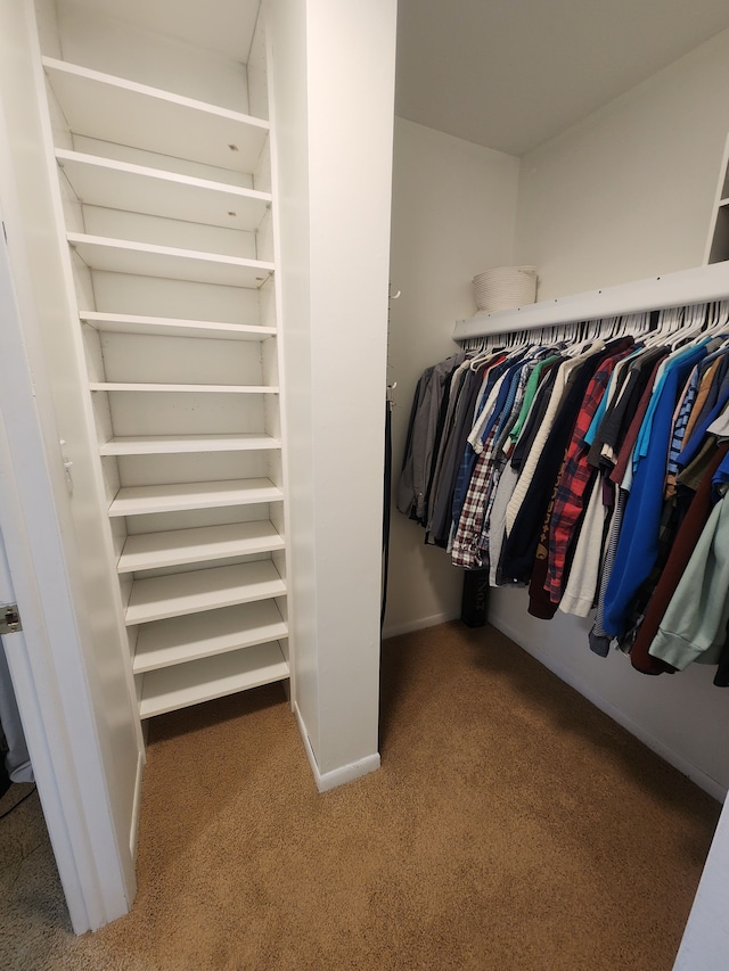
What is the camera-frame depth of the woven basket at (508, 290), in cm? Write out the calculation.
Opposite edges: (472, 294), (537, 283)
True size parallel to the image plane ≈ 31.1 cm
Apparent size = √((537 − 472)² + (294 − 283)²) = 66 px
Focal length ≈ 390 px
Depth = focal length × true size / apparent size = 390 × 31.1 / 66 = 183.8 cm
